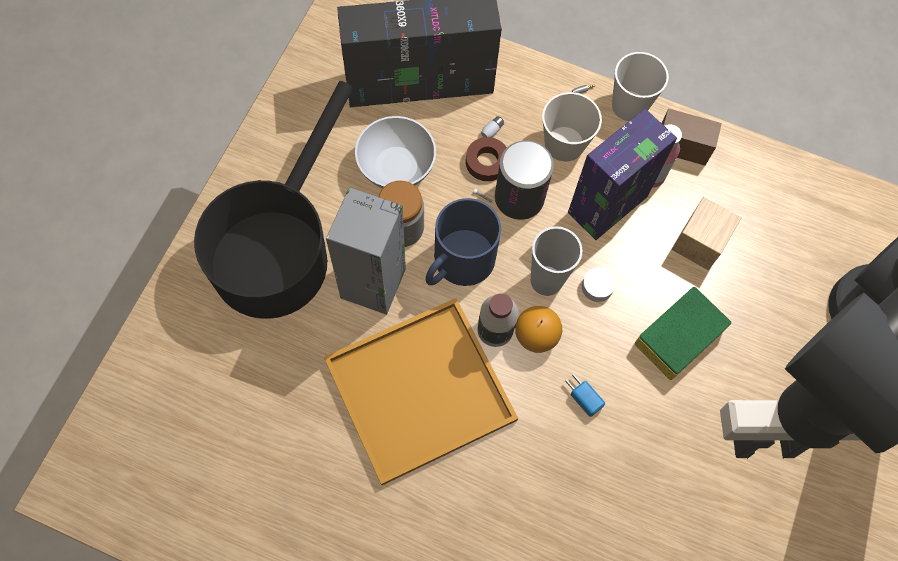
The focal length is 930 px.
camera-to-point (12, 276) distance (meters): 2.03
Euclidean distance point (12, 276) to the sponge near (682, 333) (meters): 1.48
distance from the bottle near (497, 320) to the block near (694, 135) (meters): 0.42
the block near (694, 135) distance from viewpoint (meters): 1.36
